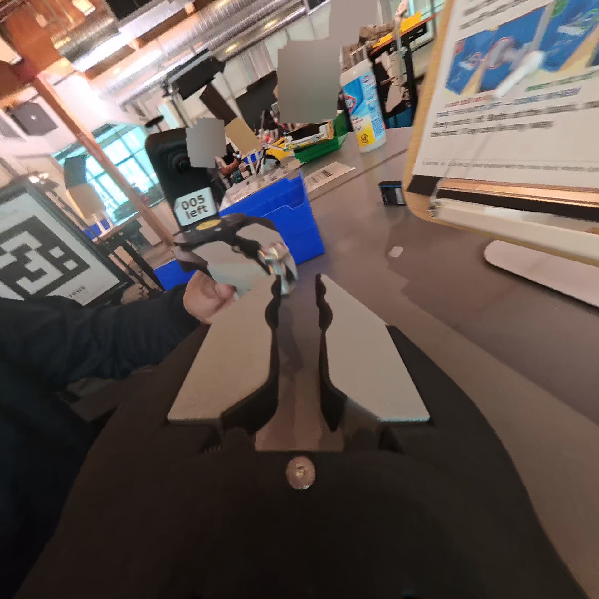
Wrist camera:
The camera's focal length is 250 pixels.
depth reading for the point at column 244, row 222 = 24.5 centimetres
depth to the point at column 289, row 423 = 22.1 centimetres
greater camera distance (the point at column 127, row 446, the point at column 480, row 389) = The point at column 480, row 389
the point at column 58, row 172 z-depth = 493.0 centimetres
closest to lens, the point at column 531, row 483 or the point at column 68, row 400 = The point at column 531, row 483
spatial distance the point at column 58, row 172 to the point at column 68, row 400 = 673.9 centimetres
